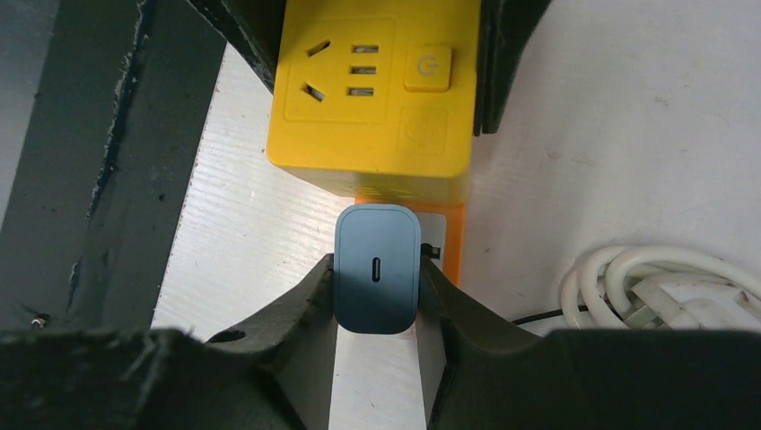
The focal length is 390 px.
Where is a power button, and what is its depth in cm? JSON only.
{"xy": [429, 58], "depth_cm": 10.7}
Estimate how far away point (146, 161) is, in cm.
23.2
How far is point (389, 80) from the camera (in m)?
0.111
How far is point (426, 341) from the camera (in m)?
0.115
